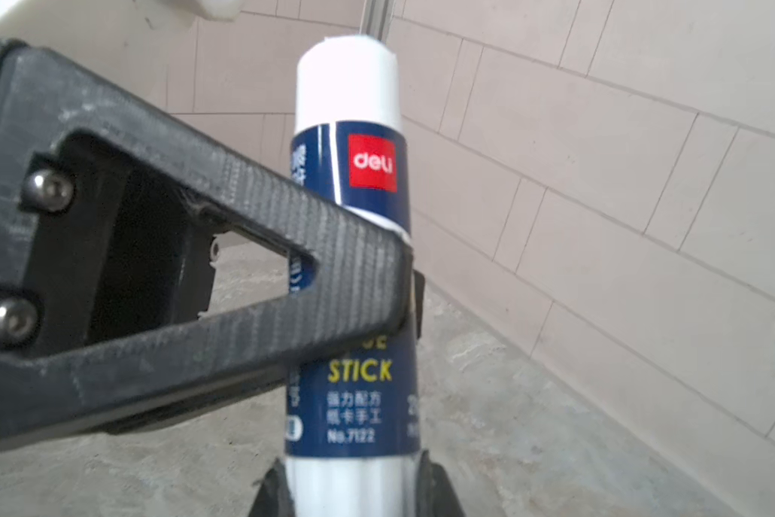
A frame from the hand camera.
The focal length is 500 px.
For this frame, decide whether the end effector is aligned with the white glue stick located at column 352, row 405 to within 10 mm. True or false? False
